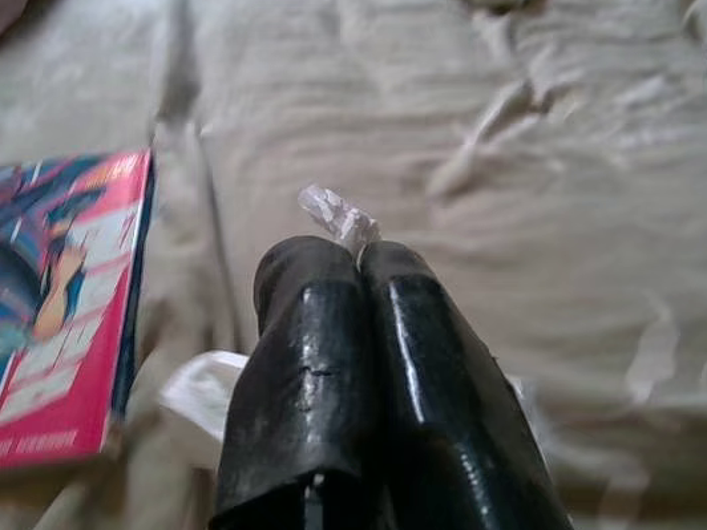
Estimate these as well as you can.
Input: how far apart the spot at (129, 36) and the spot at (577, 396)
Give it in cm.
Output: 47.6 centimetres
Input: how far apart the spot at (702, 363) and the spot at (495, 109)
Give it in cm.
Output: 25.0 centimetres
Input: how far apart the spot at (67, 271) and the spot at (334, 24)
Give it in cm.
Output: 37.2 centimetres
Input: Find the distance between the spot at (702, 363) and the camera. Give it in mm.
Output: 279 millimetres
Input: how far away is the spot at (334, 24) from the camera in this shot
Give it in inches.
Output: 20.9 inches
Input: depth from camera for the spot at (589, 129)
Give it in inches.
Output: 17.0 inches
